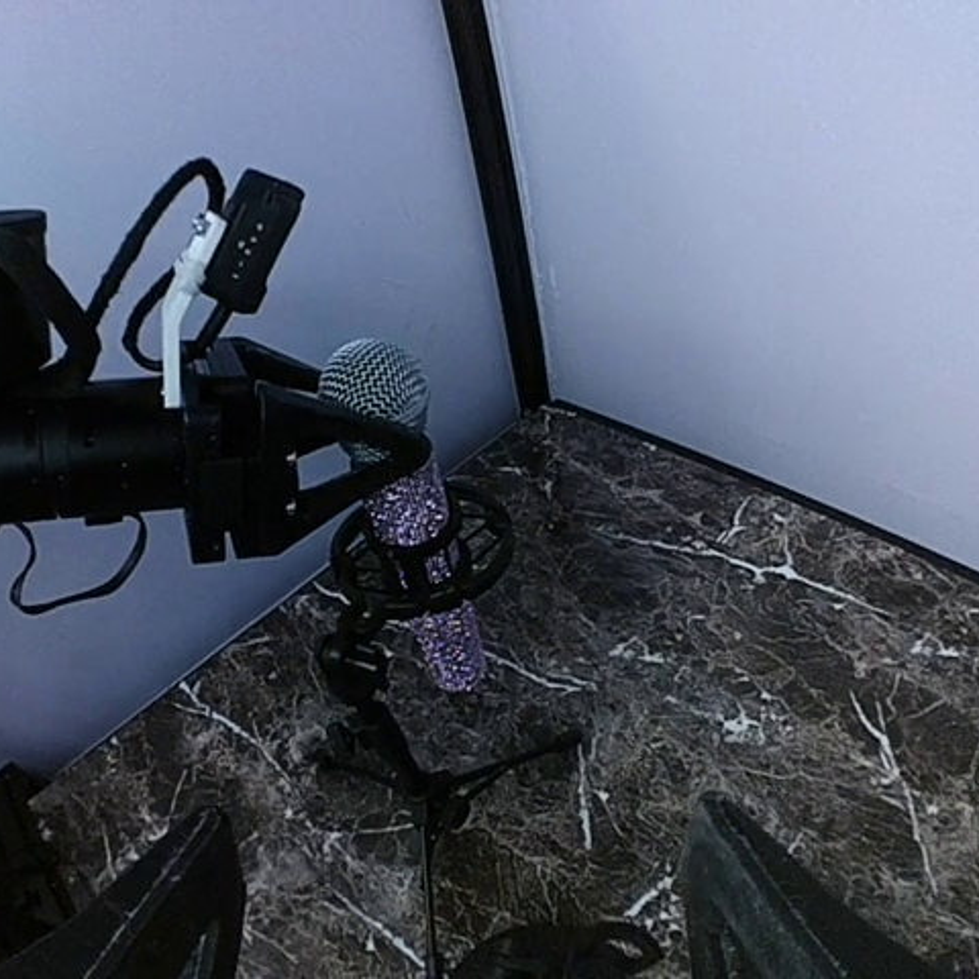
**Compute the lateral displacement of the lilac rhinestone-covered microphone @ column 372, row 378 from the center of the fingertips. Answer in centimetres.**
Left: 3.9 cm

**How far forward of the tool tip is the lilac rhinestone-covered microphone @ column 372, row 378, along the tool axis, in centimetres?**
22.1 cm

**Estimate the left/right move needed to align the gripper with the black shock-mount stand @ column 386, row 586. Answer in centimetres.**
Left: 3.9 cm

**Ignoring left-right and up-down, how far ahead of the fingers along the approach axis is the black shock-mount stand @ column 386, row 586, in centimetres?**
23.2 cm

**In the wrist image, what vertical offset does the lilac rhinestone-covered microphone @ column 372, row 378 have from the end effector's pointing axis, in centimetres?**
Up: 0.5 cm

